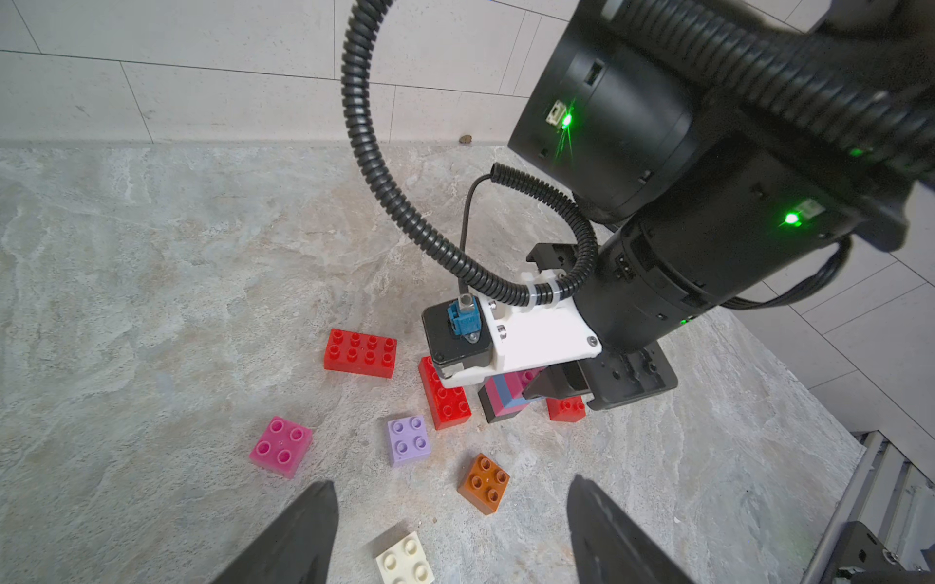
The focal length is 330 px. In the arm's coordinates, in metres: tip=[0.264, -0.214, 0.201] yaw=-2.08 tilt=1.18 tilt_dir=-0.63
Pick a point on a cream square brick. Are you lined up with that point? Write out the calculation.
Cream square brick: at (405, 558)
Where the gripper would land, going straight down: (382, 550)
Gap right in the picture ≈ 0.016 m
Gap up in the picture ≈ -0.004 m
Picture right, in the arm's axes = (cos(yaw), sin(yaw)) = (cos(-2.08), sin(-2.08)) = (-0.487, -0.873)
Picture up, in the arm's axes = (-sin(yaw), cos(yaw)) = (0.873, -0.487)
Move = gap right × picture right + gap up × picture up = 0.016 × (-0.487, -0.873) + (-0.004) × (0.873, -0.487) = (-0.011, -0.012) m
Target = tip + move = (0.264, -0.214) + (-0.011, -0.012) = (0.253, -0.226) m
Distance to move = √((-0.011)² + (-0.012)²) = 0.016 m
Lined up (within 0.02 m)? 0.016 < 0.02, so yes
